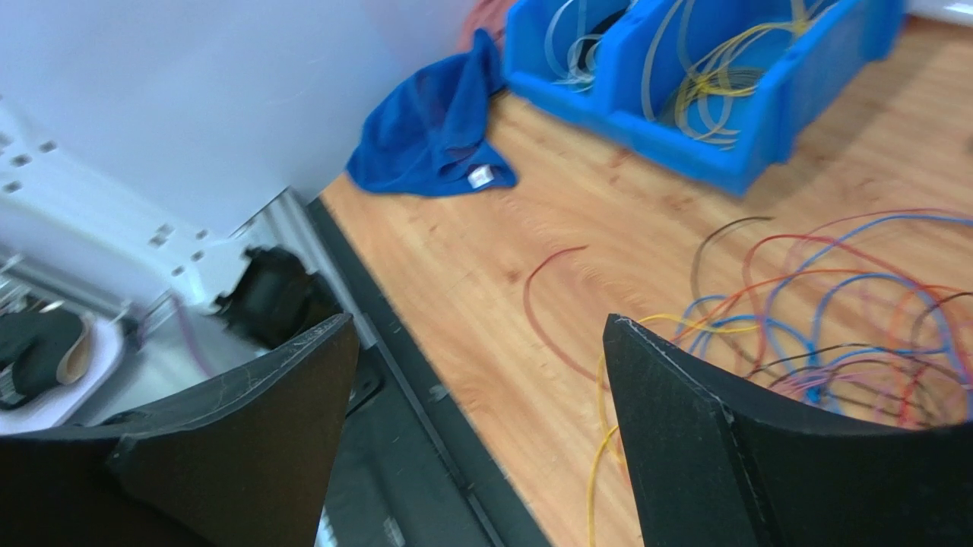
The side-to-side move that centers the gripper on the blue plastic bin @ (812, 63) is 249 mm right.
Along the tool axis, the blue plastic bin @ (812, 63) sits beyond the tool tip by 271 mm.
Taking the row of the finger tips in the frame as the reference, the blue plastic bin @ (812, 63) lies above it.
